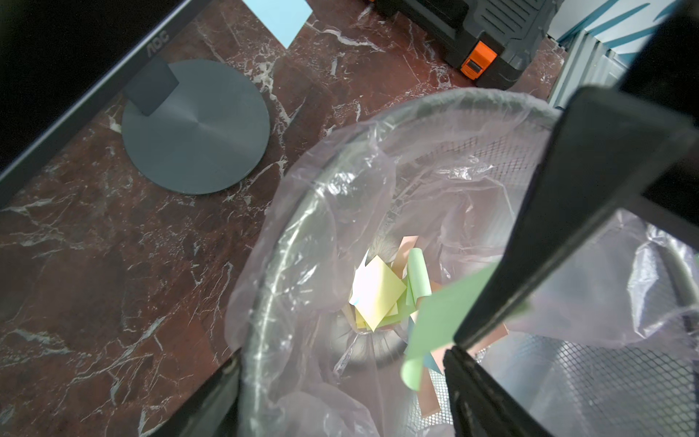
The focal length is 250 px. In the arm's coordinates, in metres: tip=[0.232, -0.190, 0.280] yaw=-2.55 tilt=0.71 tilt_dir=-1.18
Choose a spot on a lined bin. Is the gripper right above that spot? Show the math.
Lined bin: at (264, 303)
Going straight down, the gripper lands at: (318, 297)
Error right in the image ≈ -0.031 m
Error up in the image ≈ 0.020 m (measured in the arm's xy plane; from this camera angle, the point appears below the landing spot)
Image right, in the arm's axes = (cos(yaw), sin(yaw)) = (cos(-2.55), sin(-2.55)) = (-0.830, -0.558)
Image up, in the arm's axes = (-sin(yaw), cos(yaw)) = (0.558, -0.830)
Move = error right * image right + error up * image up = -0.031 * (-0.830, -0.558) + 0.020 * (0.558, -0.830) = (0.037, 0.001) m
Goal = tip + move = (0.232, -0.190) + (0.037, 0.001) = (0.269, -0.189) m
Length of the move = sqrt(0.037^2 + 0.001^2) = 0.037 m
Lined up (within 0.02 m)? 0.037 >= 0.02, so no
